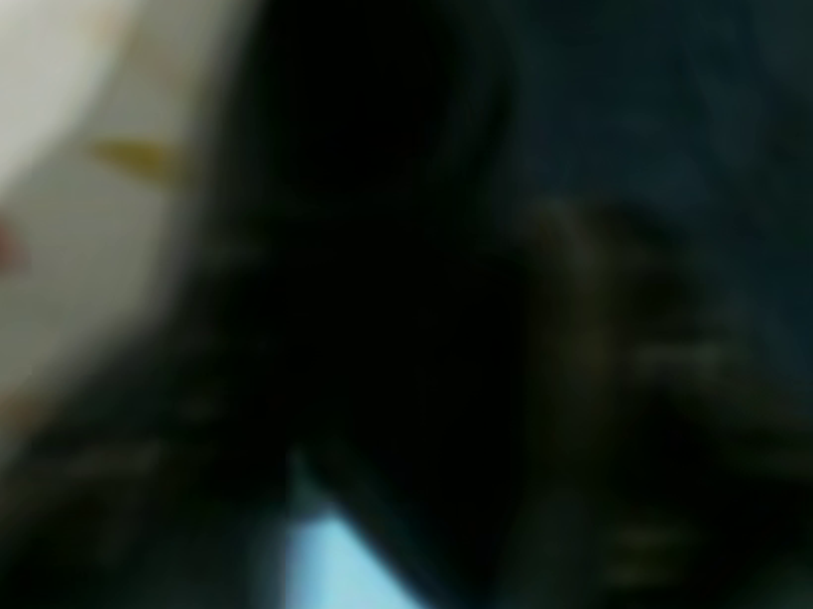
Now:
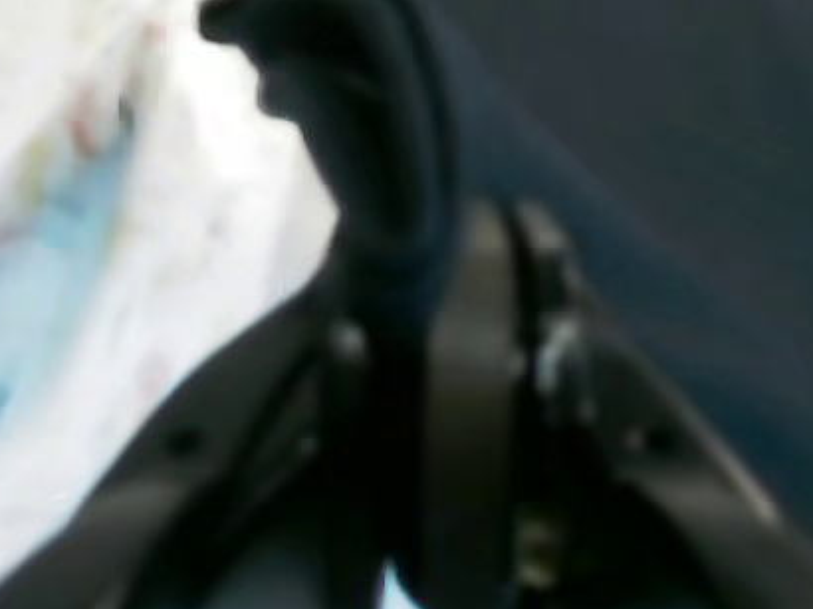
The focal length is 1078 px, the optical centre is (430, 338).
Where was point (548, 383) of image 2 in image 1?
on the gripper
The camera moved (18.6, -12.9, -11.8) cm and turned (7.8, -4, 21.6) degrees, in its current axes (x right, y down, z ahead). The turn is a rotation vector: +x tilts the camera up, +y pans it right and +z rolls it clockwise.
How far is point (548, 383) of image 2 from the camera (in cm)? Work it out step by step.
Match in image 1: it moves with the camera, so can't triangulate
Depth by eye ~ 9.9 cm
